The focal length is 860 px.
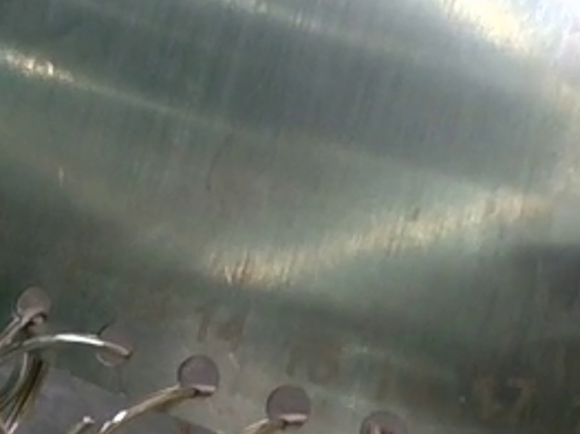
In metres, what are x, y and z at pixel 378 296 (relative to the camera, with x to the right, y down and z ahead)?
(0.009, 0.008, 0.084)

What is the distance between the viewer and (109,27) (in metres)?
0.10

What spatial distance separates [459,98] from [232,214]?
0.03 meters

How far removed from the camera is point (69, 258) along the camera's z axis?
95 mm

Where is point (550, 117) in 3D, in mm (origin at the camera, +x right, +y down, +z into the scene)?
(25, -10, 82)

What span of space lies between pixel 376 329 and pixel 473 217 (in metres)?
0.01

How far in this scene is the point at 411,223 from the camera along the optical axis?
0.08 m

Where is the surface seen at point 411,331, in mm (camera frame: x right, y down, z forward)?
(12, 11, 83)

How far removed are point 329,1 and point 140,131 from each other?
2.5 centimetres

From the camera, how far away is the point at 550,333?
7.9 centimetres

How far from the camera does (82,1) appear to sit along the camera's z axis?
97 millimetres

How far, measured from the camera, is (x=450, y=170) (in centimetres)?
8.4

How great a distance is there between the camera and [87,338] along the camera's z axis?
94 millimetres

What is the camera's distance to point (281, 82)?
92 millimetres

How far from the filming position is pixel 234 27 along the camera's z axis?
0.309 ft

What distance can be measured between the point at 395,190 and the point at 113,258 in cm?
3.1

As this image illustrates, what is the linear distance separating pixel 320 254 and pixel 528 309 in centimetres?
2.1
